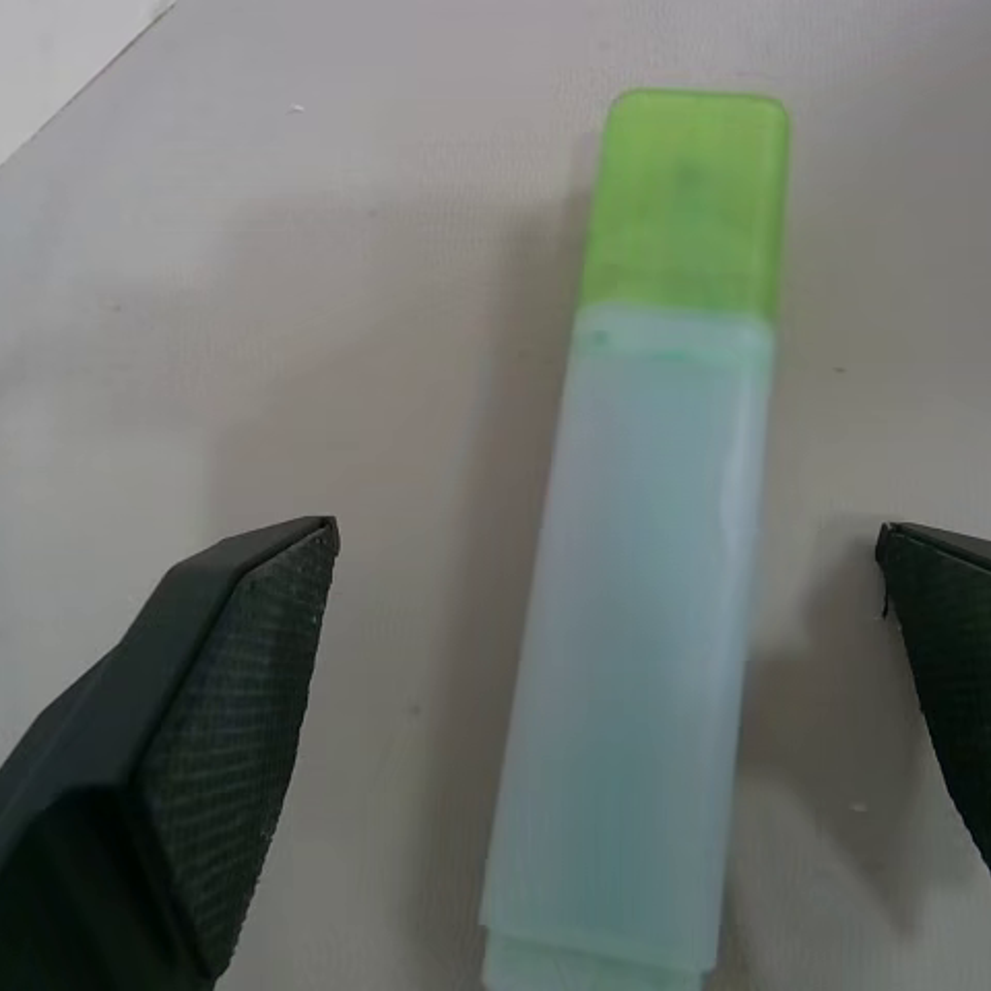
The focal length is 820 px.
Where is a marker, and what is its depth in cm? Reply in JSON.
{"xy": [651, 622], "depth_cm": 8.5}
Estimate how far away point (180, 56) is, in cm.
14.0
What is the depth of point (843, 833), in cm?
9.1
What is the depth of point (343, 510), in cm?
11.0
